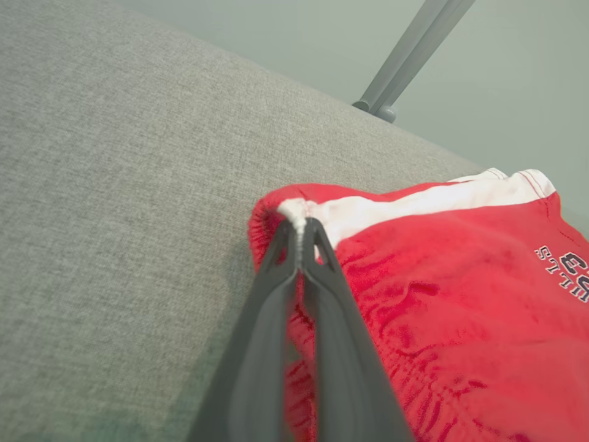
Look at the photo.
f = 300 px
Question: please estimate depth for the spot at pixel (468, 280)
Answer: about 16.2 centimeters

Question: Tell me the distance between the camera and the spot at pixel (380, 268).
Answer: about 14.7 centimeters

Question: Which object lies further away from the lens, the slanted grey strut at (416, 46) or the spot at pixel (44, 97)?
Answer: the slanted grey strut at (416, 46)

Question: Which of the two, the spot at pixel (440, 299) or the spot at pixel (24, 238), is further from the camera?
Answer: the spot at pixel (440, 299)

